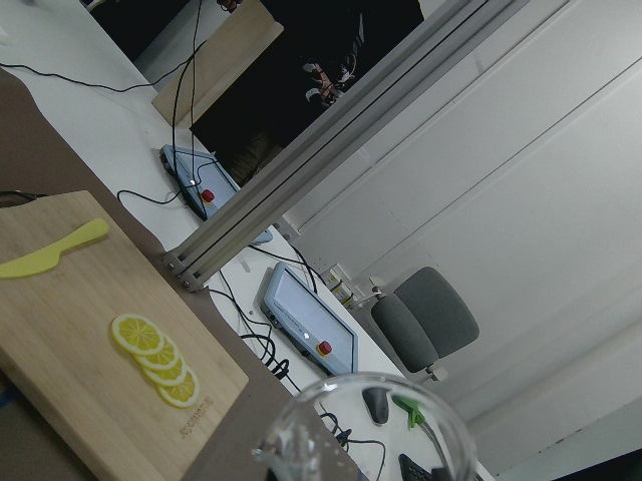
- Find the depth of pixel (470, 216).
- 2.46 meters
- Work out how far pixel (153, 151) is from the camera's viewpoint.
- 1.09 meters
- Could you estimate how far pixel (614, 17) is from the camera?
- 2.11 meters
- How distant is pixel (93, 396) from pixel (537, 361)?
- 2.29 meters
- Range to pixel (102, 145)?
- 0.93 meters
- What's the distance to pixel (537, 361) from the camera position?
- 2.28 meters
- Quick one: pixel (93, 396) or pixel (534, 205), which is farther out from the camera?
- pixel (534, 205)
